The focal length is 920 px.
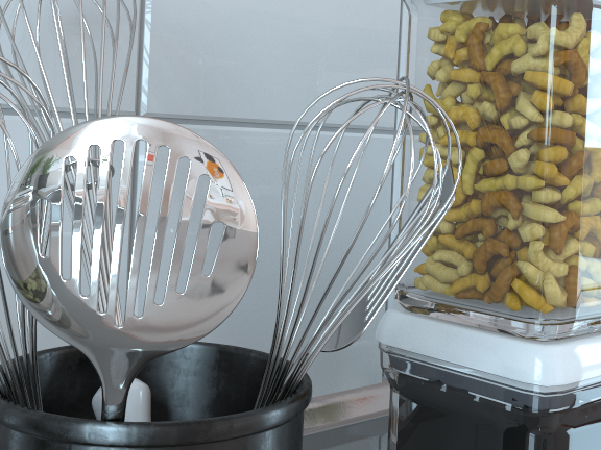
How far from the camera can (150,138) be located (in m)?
0.21

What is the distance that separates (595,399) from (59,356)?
20 cm

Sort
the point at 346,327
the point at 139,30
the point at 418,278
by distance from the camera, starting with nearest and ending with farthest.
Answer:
the point at 346,327 → the point at 418,278 → the point at 139,30

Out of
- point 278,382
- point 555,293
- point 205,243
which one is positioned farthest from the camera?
point 555,293

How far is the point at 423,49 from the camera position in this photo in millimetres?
384

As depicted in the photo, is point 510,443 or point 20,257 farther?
point 510,443

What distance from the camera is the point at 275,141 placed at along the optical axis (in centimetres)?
52

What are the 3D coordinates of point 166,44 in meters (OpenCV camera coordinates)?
(-0.07, -0.09, 0.47)

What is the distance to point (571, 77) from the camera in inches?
13.4

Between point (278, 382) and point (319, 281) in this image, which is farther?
point (319, 281)

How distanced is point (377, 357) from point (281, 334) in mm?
339

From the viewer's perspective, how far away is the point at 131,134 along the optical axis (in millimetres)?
207

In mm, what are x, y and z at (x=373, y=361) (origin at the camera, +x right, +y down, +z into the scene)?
(46, 86, 589)

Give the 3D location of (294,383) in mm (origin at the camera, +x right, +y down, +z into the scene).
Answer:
(-1, 45, 268)

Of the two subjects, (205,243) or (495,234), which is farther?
(495,234)

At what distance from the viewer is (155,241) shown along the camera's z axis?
210mm

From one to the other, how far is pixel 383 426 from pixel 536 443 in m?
0.22

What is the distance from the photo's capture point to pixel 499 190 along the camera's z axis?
357 millimetres

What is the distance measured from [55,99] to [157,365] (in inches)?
6.3

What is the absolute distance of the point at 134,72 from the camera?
0.46 m

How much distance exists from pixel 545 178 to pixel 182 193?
207 millimetres

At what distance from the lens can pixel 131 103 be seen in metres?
0.46

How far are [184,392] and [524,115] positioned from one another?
6.3 inches
